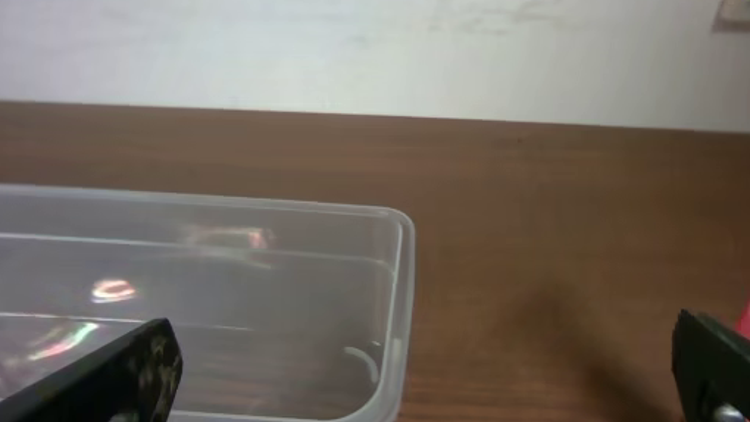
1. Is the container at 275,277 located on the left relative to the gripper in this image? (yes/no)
Yes
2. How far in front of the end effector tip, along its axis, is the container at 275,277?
6.5in
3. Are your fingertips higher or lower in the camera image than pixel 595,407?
Higher
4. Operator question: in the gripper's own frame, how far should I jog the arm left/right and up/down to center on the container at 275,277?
3.2in to the left and 4.3in down
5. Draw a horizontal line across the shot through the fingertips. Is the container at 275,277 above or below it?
Above
